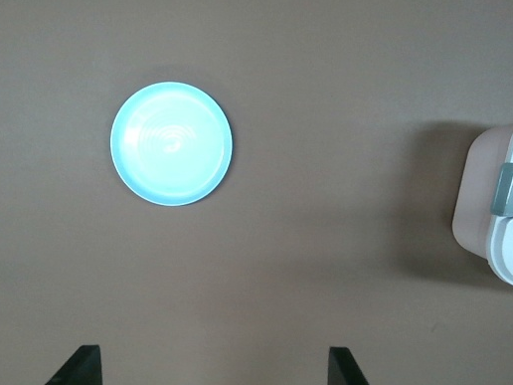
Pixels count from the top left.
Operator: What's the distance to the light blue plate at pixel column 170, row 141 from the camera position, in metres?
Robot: Depth: 0.599 m.
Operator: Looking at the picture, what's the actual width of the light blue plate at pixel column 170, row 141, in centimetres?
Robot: It's about 18.6 cm across.
